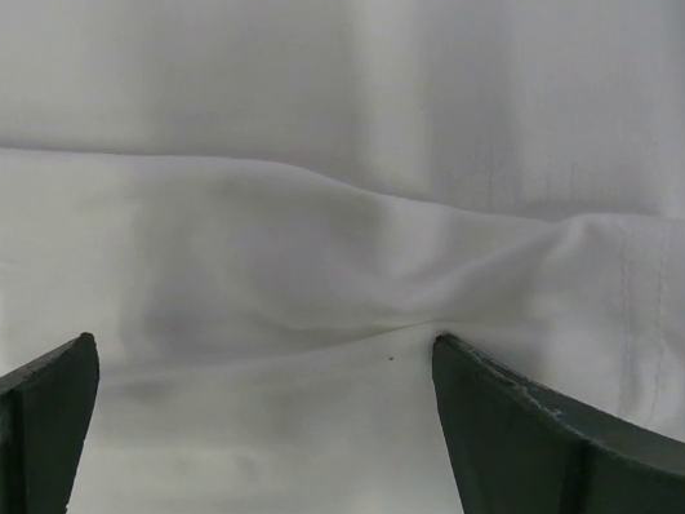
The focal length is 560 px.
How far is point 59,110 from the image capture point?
155mm

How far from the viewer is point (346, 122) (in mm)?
151

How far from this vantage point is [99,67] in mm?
153

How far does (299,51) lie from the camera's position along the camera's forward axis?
0.490 feet

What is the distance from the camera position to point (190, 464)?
16.5 cm

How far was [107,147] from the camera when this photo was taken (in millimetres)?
155

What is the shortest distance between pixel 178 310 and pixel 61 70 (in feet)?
0.253

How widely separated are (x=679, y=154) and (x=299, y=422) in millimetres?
121

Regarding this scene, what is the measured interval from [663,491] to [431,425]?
0.096m

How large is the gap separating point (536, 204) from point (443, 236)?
2.5 cm

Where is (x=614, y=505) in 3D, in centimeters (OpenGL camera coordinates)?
(3.5, -3.2, -7.5)

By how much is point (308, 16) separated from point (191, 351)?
99mm

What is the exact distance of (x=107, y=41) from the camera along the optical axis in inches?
5.98

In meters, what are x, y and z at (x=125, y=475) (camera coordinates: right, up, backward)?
(-0.068, -0.069, -0.167)

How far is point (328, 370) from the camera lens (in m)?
0.159

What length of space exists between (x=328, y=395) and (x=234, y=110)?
0.277 ft

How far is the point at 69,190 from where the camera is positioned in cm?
15.7

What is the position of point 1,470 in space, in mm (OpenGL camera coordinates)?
(-58, -37, -88)
